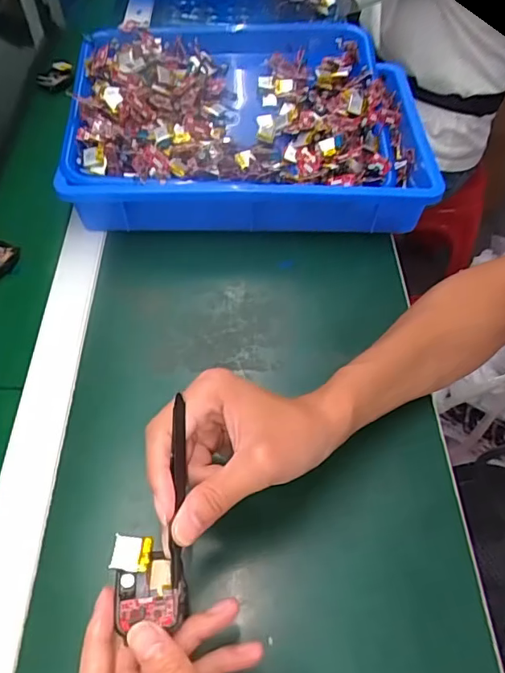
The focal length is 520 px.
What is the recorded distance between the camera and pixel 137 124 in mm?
544

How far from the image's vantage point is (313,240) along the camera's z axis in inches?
21.48

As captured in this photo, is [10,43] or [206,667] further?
[10,43]

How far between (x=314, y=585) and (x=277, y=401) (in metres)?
0.127

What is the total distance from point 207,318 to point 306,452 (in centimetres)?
20.3

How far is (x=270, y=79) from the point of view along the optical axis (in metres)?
0.599

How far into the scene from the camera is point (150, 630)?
0.889ft

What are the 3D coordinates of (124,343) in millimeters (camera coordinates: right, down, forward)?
(-111, 6, 453)

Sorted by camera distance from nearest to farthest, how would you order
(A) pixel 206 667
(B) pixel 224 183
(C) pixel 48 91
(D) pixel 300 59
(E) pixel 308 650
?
(A) pixel 206 667 < (E) pixel 308 650 < (B) pixel 224 183 < (D) pixel 300 59 < (C) pixel 48 91

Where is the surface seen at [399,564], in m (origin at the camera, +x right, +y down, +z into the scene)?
(0.099, 0.154, 0.352)

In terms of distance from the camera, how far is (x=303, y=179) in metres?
0.519

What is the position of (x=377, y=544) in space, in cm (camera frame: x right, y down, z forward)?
(8.6, 14.3, 35.8)

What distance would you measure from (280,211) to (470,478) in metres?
0.322

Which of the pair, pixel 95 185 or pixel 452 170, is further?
pixel 452 170

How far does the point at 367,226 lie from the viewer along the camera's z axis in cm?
53.1

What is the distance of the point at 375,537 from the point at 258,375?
15.7 cm

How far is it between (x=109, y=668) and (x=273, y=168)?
0.459 metres

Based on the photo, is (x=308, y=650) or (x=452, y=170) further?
(x=452, y=170)

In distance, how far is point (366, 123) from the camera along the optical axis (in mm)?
552

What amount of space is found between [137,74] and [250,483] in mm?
479

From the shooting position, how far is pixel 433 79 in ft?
2.874

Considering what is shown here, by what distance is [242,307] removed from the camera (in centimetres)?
49.1

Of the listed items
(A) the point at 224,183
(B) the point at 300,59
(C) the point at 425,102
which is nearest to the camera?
(A) the point at 224,183
